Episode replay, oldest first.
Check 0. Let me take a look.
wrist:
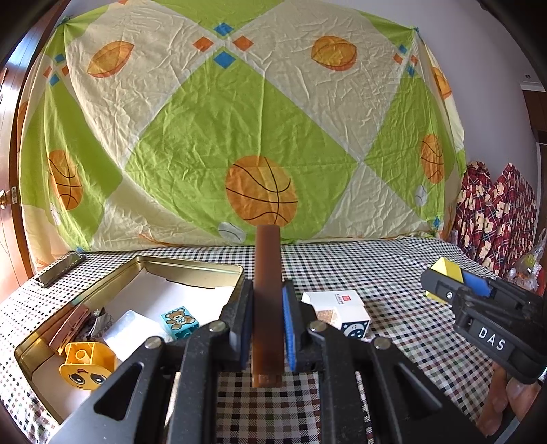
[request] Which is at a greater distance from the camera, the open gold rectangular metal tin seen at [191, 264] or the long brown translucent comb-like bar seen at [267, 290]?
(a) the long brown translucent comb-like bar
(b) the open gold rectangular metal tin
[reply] (b)
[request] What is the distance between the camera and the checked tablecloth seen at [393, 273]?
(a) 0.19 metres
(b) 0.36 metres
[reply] (b)
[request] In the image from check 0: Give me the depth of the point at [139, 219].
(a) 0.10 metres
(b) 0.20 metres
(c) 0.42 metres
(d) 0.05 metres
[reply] (c)
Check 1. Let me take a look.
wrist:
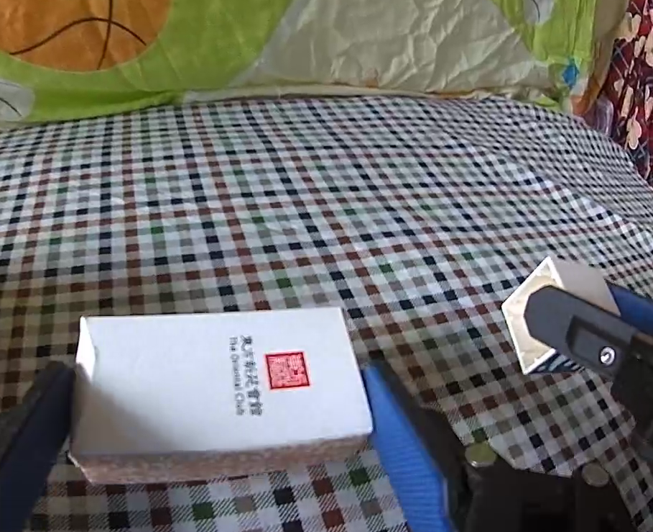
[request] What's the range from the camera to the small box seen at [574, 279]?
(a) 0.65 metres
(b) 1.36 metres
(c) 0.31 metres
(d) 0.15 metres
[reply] (d)
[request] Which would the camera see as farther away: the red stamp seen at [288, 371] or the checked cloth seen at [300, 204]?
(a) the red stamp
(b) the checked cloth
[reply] (b)
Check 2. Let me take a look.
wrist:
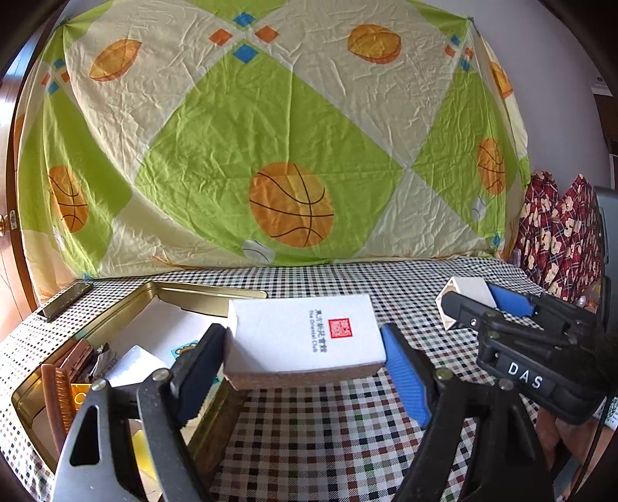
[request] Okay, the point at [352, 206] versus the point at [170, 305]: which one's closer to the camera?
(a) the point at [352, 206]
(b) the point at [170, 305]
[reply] (b)
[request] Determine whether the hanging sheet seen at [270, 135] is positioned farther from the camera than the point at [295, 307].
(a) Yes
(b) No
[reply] (a)
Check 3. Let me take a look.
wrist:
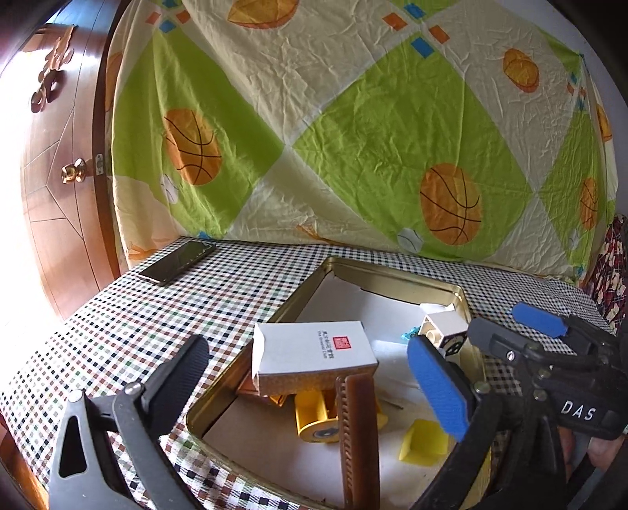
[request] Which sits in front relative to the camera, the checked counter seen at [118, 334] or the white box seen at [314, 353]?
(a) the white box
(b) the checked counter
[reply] (a)
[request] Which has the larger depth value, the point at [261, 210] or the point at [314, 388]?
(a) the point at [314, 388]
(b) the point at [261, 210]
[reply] (b)
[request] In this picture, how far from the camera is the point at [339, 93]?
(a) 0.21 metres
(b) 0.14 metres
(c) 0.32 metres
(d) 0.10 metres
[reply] (c)
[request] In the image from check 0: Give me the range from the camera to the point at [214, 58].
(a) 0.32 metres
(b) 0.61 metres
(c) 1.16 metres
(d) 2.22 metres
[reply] (a)
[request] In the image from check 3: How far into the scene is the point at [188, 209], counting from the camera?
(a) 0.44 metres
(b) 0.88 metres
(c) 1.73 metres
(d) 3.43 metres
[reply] (a)
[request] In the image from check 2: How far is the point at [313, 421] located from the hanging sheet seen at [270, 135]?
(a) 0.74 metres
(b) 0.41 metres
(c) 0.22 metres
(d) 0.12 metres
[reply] (b)
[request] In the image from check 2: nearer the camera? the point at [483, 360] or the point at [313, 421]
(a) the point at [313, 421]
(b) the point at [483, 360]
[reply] (b)
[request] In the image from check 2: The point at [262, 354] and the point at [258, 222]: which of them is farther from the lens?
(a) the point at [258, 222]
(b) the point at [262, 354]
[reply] (a)
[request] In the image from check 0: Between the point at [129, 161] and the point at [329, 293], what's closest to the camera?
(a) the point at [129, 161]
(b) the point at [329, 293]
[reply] (b)
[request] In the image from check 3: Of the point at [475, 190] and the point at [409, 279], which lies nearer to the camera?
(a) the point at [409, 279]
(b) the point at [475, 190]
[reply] (a)
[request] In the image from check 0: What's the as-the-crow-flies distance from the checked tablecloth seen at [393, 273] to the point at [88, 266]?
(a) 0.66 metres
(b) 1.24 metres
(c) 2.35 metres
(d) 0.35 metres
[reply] (a)
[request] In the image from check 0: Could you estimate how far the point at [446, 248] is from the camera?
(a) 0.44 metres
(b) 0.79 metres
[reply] (a)
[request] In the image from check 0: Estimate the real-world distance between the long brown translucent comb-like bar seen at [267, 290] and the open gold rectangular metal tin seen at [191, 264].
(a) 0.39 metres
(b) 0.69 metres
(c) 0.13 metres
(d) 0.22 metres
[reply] (d)
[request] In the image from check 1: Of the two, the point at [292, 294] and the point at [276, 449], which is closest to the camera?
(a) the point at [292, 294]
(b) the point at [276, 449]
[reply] (b)
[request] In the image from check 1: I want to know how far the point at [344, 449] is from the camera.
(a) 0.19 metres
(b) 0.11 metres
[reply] (b)
